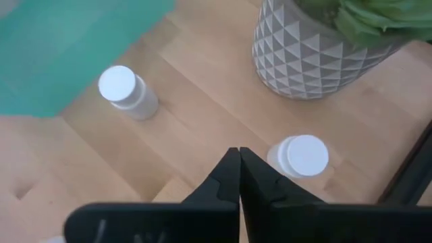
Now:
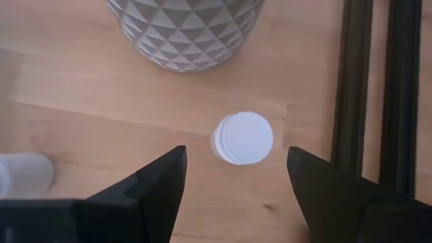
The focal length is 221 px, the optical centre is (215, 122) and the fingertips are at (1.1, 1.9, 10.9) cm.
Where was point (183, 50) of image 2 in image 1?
[290, 75]
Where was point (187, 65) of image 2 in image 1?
[284, 87]
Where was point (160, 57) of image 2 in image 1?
[270, 72]
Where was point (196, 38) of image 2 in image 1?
[306, 71]
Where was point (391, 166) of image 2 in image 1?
out of view
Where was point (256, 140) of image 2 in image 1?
[313, 158]
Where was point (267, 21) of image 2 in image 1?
[362, 87]
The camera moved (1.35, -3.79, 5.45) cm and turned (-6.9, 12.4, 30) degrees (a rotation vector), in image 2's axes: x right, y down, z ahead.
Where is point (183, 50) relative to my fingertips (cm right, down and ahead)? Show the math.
Same point in image 1: (290, 75)
Lens distortion: small
Without the rotation = (290, 75) rotated by (6.9, -12.4, -30) degrees = (204, 30)
Parallax in x = 204 - 183 = 21 px
Pixels from centre = 204 - 215 = -11 px
Depth = (focal length * move right - pixels from centre * move ahead) / parallax = (221 * 1.35 - (-11) * 5.45) / 21 = (298.35 - (-59.95)) / 21 = 358.3 / 21 = 17.1 cm
Right of the camera = (x - centre x) * depth / focal length = (183 - 215) * 17.1 / 221 = -2.5 cm
Down from the camera = (y - centre y) * depth / focal length = (50 - 122) * 17.1 / 221 = -5.6 cm
Offset = (right, down, depth) - fingertips = (-2.5, -5.6, 17.1) - (1.1, 1.9, 10.9) = (-3.6, -7.5, 6.2) cm
Between the fingers? no
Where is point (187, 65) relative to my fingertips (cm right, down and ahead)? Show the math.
Same point in image 1: (284, 87)
Lens distortion: small
Without the rotation = (284, 87) rotated by (6.9, -12.4, -30) degrees = (204, 44)
Parallax in y = 44 - 65 = -21 px
Pixels from centre = 44 - 122 = -78 px
Depth = (focal length * move down - pixels from centre * move ahead) / parallax = (221 * (-3.79) - (-78) * 5.45) / (-21) = (-837.59 - (-425.1)) / (-21) = -412.49 / (-21) = 19.6 cm
Right of the camera = (x - centre x) * depth / focal length = (187 - 215) * 19.6 / 221 = -2.5 cm
Down from the camera = (y - centre y) * depth / focal length = (65 - 122) * 19.6 / 221 = -5.1 cm
Offset = (right, down, depth) - fingertips = (-2.5, -5.1, 19.6) - (1.1, 1.9, 10.9) = (-3.6, -7.0, 8.7) cm
Between the fingers? no
